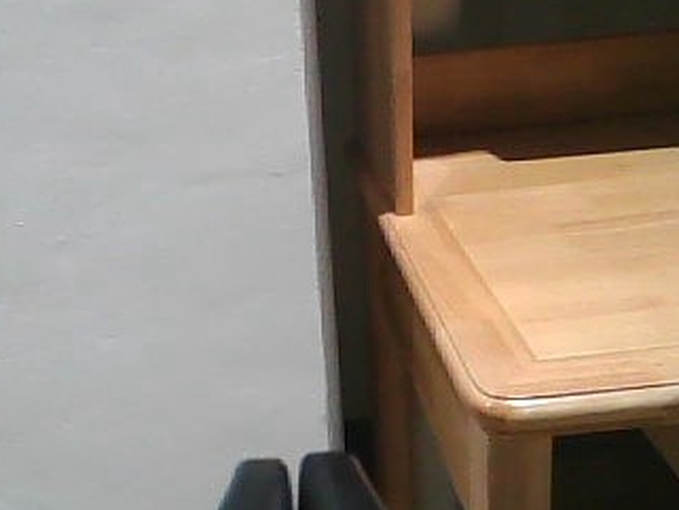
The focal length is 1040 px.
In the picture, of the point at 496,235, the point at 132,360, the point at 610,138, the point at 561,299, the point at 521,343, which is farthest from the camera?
the point at 610,138

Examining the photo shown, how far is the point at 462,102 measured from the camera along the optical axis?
1.034m

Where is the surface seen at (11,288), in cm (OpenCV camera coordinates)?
(-25.8, 2.7, 81.6)

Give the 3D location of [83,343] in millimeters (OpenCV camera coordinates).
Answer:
(-207, 72, 840)

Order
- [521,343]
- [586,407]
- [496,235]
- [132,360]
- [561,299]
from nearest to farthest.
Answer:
[586,407], [521,343], [561,299], [496,235], [132,360]

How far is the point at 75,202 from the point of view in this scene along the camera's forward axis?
2.614 feet

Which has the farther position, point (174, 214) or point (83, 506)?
point (83, 506)

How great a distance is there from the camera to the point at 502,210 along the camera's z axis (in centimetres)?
83.3

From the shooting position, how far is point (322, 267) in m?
0.837

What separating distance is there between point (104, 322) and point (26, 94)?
0.191 metres

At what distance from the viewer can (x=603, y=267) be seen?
2.347ft

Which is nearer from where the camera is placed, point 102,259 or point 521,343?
point 521,343

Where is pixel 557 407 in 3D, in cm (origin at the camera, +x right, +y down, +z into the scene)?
(11.5, 8.0, 55.9)

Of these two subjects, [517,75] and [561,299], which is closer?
[561,299]

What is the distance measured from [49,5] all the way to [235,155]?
0.565ft

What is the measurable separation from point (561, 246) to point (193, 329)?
0.298 metres

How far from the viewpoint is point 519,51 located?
1023 millimetres

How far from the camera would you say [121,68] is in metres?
0.765

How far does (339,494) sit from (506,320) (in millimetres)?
553

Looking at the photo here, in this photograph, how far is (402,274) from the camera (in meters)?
0.745

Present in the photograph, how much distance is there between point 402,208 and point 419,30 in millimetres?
272

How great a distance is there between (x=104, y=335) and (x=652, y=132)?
538mm

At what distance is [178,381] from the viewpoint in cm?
86.2
